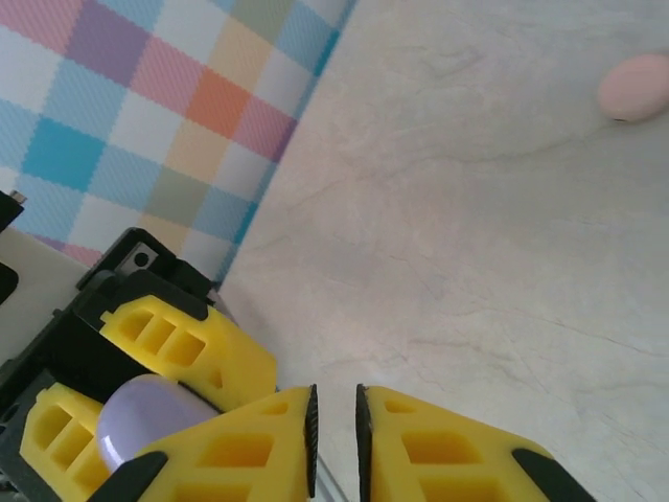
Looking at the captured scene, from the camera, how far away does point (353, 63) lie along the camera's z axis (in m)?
0.630

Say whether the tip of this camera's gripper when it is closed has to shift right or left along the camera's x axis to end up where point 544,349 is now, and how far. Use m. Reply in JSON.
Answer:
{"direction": "right", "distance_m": 0.161}

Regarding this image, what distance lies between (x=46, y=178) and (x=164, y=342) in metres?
0.612

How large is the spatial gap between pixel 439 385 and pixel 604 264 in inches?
6.52

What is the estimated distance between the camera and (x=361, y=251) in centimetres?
49.5

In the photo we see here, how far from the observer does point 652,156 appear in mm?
292

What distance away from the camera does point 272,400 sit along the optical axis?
0.081m

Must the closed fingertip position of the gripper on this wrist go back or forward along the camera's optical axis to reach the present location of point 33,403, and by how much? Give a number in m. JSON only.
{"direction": "forward", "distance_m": 0.034}

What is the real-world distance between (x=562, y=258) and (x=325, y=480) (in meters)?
0.321

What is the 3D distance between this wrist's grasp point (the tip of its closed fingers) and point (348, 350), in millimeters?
379

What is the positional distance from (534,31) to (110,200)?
2.051 ft

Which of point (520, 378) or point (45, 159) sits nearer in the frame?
point (520, 378)

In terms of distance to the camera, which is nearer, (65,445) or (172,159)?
(65,445)

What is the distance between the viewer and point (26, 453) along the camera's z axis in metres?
0.115

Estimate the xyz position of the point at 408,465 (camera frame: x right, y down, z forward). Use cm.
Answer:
(1.1, 3.0, 5.8)

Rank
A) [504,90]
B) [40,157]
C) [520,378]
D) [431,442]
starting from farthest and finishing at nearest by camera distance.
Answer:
[40,157], [504,90], [520,378], [431,442]

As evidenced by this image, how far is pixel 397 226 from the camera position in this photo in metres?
0.462

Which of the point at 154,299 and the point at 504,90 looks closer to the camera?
the point at 154,299

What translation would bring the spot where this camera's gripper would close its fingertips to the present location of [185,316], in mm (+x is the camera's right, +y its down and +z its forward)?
(-47, -15, 37)

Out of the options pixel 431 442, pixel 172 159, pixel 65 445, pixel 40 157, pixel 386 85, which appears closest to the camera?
pixel 431 442

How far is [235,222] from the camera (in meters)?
0.786

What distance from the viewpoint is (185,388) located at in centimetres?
11.6

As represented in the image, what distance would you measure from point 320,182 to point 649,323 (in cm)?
43.2

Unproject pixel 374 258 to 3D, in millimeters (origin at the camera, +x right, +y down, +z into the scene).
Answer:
(52, 7, 475)

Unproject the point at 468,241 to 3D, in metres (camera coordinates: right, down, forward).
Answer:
(0.131, -0.011, 0.386)

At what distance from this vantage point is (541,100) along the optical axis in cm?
37.0

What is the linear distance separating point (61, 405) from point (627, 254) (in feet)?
1.103
